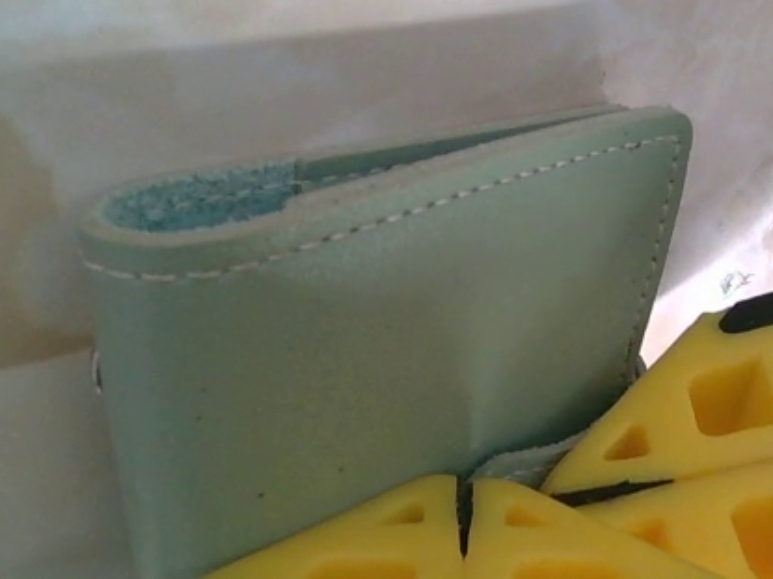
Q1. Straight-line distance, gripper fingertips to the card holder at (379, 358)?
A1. Close to 3.3 cm.

